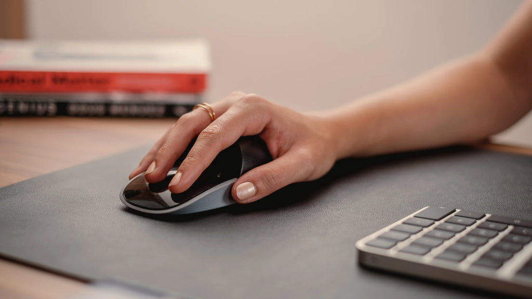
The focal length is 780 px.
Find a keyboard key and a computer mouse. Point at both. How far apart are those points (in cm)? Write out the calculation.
Keyboard key: at (435, 213), depth ≈ 46.7 cm
Computer mouse: at (202, 187), depth ≈ 48.9 cm
Difference in the image plane ≈ 14.1 cm
Depth difference = 48.9 - 46.7 = 2.2 cm
Distance = √(difference in the image plane² + depth difference²) = √(14.1² + 2.2²) = 14.3 cm
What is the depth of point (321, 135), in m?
0.571
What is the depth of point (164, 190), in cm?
48.8
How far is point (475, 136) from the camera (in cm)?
67.2
